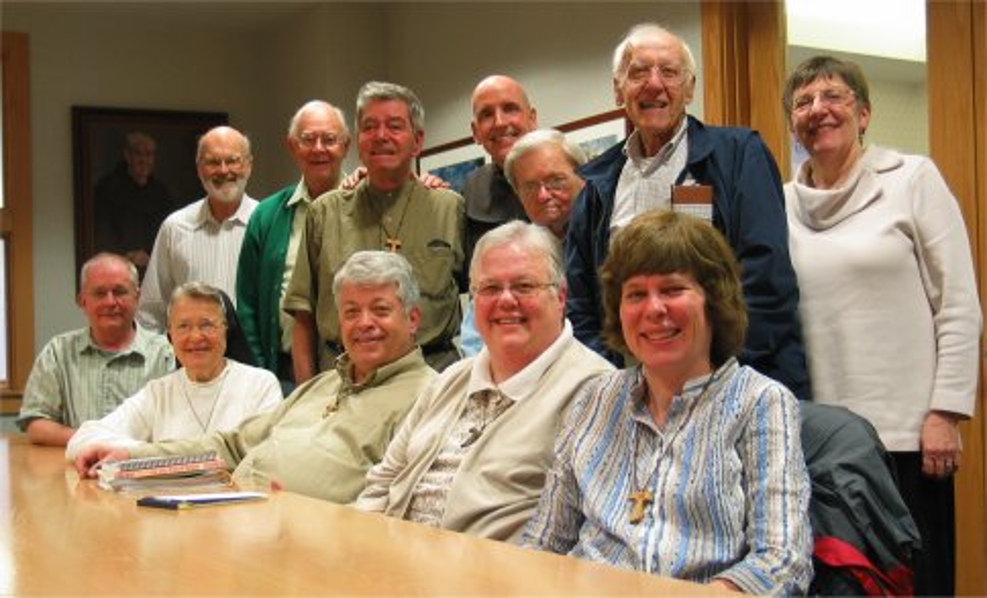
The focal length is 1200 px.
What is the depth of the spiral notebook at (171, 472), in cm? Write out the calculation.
Edge pixels: (97, 478), (227, 469)
True span ~ 29.4 cm
Apparent span = sqrt((227 - 97)**2 + (478 - 469)**2) = 130 px
Distance from the camera = focal length * true span / apparent span = 1200 * 29.4 / 130 = 271.4 cm
